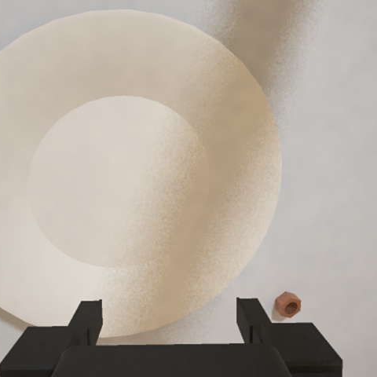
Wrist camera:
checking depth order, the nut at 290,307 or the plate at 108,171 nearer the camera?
the plate

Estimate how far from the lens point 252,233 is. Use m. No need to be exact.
0.23 m

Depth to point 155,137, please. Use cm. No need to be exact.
21 cm

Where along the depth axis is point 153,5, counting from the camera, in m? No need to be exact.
0.19 m

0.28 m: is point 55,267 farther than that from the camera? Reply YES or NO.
NO

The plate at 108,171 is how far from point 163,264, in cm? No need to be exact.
7 cm

